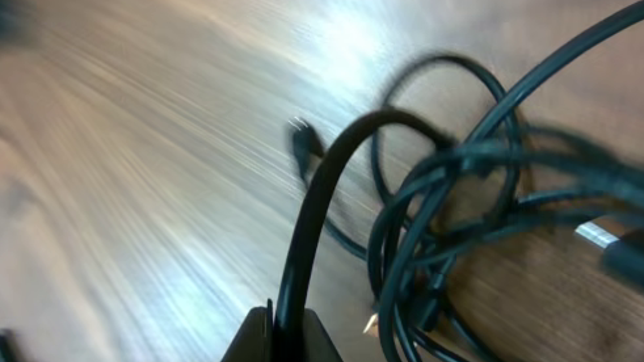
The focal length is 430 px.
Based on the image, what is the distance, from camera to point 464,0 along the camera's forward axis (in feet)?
0.762

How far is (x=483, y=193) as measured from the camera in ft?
0.704

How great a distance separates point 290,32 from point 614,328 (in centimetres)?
23.5

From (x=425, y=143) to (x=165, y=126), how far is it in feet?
0.668

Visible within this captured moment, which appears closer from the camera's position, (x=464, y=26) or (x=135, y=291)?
(x=464, y=26)

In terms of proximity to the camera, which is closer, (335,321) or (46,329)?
(335,321)

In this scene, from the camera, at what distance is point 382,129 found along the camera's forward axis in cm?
24.3

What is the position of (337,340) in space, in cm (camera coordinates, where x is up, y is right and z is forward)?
(-8.8, 0.8, 23.9)

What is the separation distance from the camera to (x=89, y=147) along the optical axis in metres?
0.372

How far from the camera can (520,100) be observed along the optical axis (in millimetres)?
206

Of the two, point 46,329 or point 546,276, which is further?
point 46,329

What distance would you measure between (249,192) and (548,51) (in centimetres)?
18.4

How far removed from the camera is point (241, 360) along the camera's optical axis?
0.220 feet

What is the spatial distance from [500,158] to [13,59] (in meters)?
0.536

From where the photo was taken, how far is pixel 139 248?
0.323 metres

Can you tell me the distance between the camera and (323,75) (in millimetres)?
267

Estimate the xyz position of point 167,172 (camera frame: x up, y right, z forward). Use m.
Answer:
(0.007, -0.120, 0.319)

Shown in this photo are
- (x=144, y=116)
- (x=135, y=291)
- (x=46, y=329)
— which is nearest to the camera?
(x=135, y=291)

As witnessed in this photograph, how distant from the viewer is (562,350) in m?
0.192

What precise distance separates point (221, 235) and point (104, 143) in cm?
16.2

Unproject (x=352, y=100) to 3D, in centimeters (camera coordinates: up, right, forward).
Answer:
(4.8, 1.7, 25.5)

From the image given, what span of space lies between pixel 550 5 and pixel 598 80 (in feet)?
0.144

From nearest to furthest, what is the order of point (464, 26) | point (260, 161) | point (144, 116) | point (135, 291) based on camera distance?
1. point (464, 26)
2. point (260, 161)
3. point (135, 291)
4. point (144, 116)
